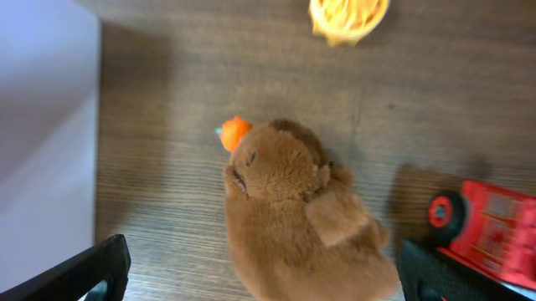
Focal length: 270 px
1. If the robot exchanged the positions of the brown plush and the red toy truck, would the red toy truck appear on the left or right of the brown plush? Format: JSON
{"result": "left"}
2. If a robot misplaced the red toy truck onto the yellow disc toy's location, which direction in the image fixes it, left or right? Format: JSON
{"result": "right"}
